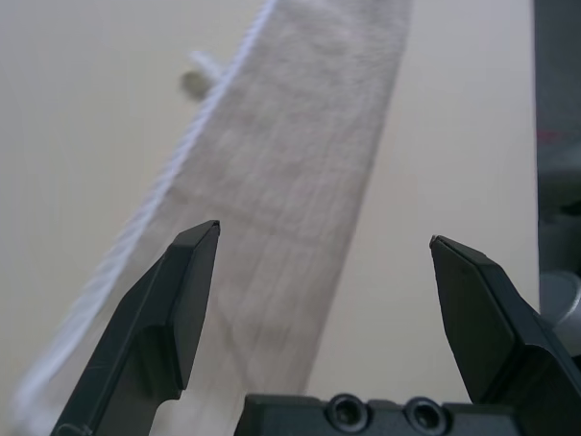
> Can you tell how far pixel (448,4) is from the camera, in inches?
Approx. 12.7 inches
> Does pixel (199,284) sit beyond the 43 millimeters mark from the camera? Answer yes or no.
Yes
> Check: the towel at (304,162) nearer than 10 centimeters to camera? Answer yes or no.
No
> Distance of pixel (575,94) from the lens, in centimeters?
Approx. 130.5 centimeters
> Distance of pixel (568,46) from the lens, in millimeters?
Approx. 1410 millimeters
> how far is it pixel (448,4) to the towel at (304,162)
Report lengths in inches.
Approx. 8.6 inches
